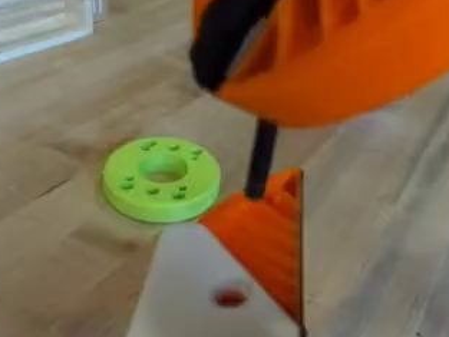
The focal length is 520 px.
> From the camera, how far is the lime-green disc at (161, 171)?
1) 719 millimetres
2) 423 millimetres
2
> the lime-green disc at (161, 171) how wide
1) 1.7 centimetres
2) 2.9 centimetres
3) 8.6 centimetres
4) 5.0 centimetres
3
